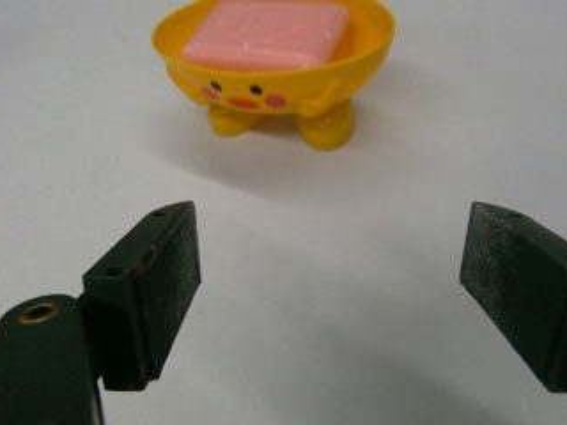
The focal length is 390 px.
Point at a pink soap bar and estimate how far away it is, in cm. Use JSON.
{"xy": [256, 36], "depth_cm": 18.5}
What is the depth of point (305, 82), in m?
0.17
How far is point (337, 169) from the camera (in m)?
0.20
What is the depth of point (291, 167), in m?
0.21
